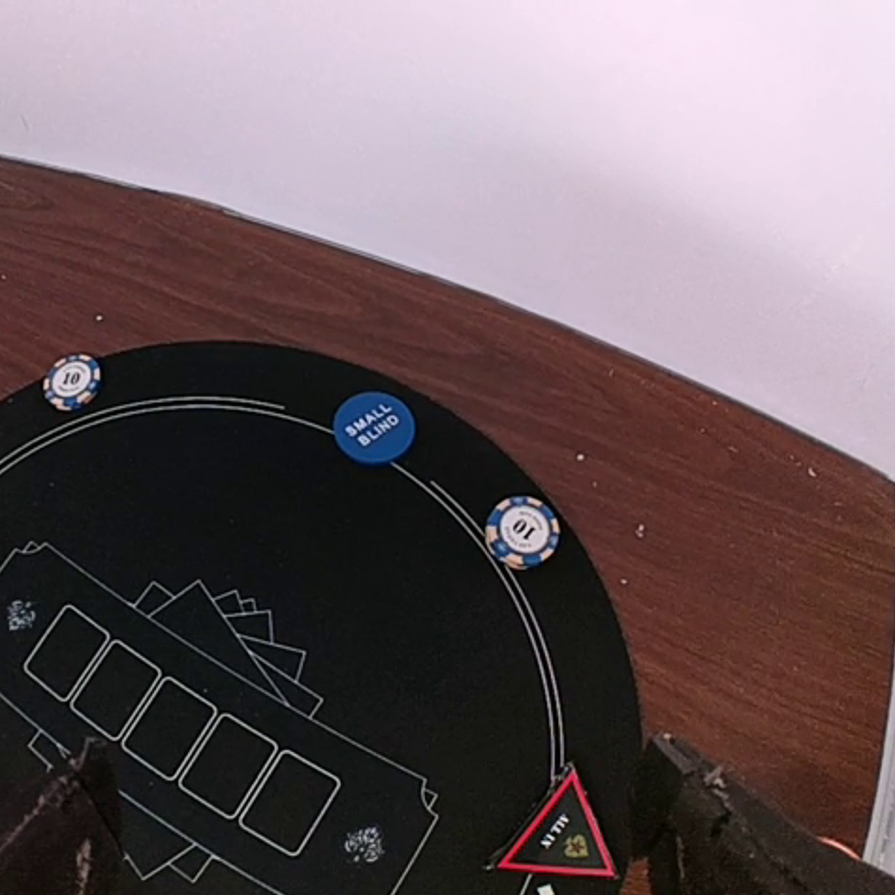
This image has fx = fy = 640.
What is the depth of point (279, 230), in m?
0.472
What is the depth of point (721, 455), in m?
0.386
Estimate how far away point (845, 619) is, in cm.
32.8
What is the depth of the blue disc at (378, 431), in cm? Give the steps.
Real size ≈ 4.7 cm
Edges: (347, 400), (400, 454)
Size in pixels = √((400 - 347)² + (454 - 400)²) = 76 px
Depth = focal length · real size / size in pixels = 640 · 4.7 / 76 = 39.6 cm
